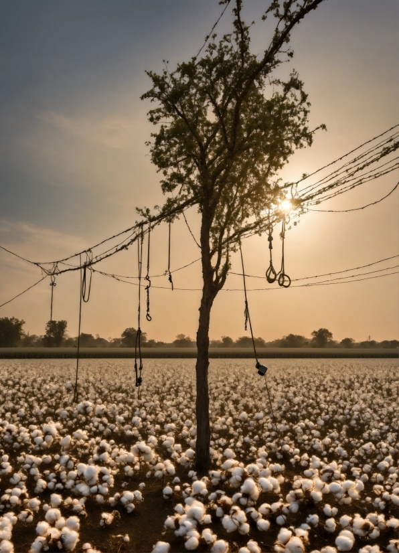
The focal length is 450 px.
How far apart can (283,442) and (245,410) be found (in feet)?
17.1

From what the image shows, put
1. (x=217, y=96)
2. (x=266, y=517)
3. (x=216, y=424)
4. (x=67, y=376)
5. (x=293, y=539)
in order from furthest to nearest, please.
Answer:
(x=67, y=376)
(x=216, y=424)
(x=217, y=96)
(x=266, y=517)
(x=293, y=539)

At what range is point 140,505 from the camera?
36.6 ft

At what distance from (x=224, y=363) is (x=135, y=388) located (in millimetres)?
26412

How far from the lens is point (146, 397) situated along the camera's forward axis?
859 inches

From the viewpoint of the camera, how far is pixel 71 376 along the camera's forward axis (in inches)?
1213

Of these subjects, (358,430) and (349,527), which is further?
(358,430)

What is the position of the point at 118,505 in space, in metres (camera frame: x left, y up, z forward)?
(2.00, -5.66, 11.04)

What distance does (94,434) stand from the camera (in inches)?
660

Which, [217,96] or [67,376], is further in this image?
[67,376]

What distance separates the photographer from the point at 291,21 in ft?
34.5

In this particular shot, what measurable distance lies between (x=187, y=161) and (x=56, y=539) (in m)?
10.9

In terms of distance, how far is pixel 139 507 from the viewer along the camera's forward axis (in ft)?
36.2

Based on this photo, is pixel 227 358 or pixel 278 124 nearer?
pixel 278 124

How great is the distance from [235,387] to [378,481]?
14.2 metres

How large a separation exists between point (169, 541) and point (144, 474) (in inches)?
155

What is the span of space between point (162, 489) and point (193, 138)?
10.3 meters

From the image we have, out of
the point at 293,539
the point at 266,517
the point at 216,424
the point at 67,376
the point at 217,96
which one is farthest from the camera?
the point at 67,376

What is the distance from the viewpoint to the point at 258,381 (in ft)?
94.6

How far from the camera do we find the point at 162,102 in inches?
538

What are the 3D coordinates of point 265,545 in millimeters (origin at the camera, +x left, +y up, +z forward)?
(-1381, -5642, 9344)

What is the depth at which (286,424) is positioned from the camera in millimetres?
17781

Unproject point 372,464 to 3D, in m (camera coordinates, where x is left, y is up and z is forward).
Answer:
(-5.49, -5.96, 14.16)
